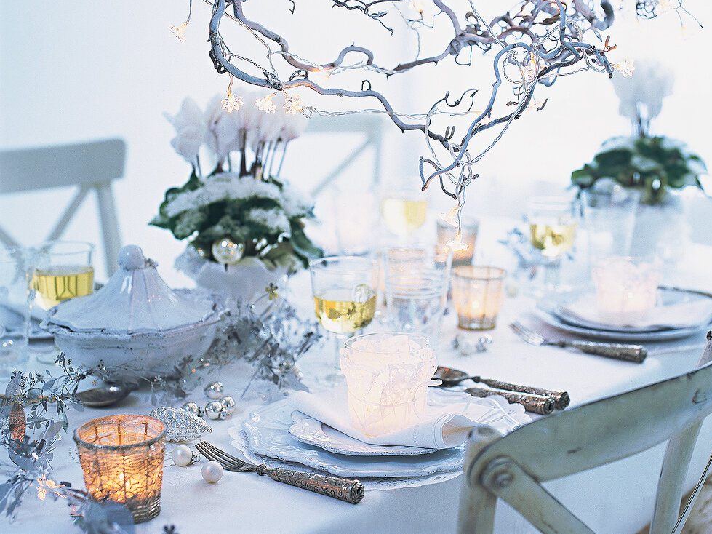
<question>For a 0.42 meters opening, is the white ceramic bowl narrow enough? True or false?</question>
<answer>True.</answer>
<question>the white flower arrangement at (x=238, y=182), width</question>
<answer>0.27 meters.</answer>
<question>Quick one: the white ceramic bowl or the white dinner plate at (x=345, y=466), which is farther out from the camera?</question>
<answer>The white ceramic bowl.</answer>
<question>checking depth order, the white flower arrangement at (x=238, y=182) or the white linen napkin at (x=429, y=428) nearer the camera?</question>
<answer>The white linen napkin.</answer>
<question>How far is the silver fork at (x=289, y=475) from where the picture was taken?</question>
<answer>1.24 meters.</answer>
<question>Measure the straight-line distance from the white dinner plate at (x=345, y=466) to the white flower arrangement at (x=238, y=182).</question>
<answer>0.62 meters.</answer>
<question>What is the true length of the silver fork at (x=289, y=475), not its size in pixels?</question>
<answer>0.18 meters.</answer>
